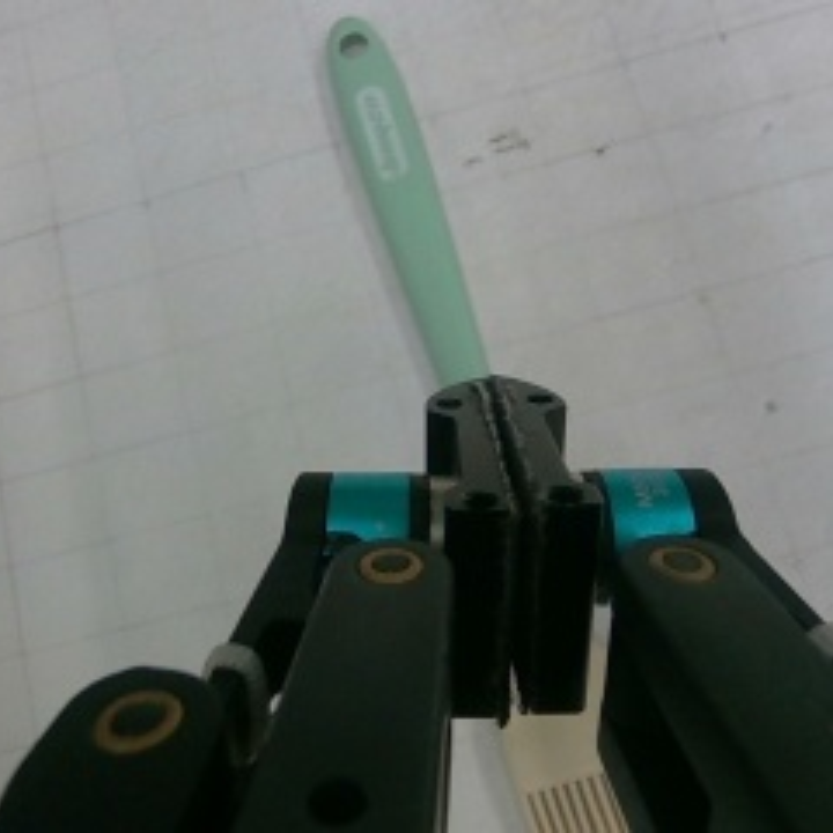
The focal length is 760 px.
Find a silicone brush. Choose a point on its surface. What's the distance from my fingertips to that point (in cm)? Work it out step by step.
Where the fingertips would meet: pixel (469, 458), depth ≈ 11.2 cm
Silicone brush: pixel (369, 95), depth ≈ 18.1 cm
Ahead = object depth - fingertip depth = 18.1 - 11.2 = 6.9 cm
Right of the fingertips ≈ -1.8 cm
Down from the fingertips ≈ -8.3 cm
Distance = √(ahead² + right² + down²) = √(6.9² + (-1.8)² + (-8.3)²) = 10.9 cm
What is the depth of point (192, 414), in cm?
17.3
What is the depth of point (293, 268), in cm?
17.6
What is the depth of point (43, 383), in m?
0.178
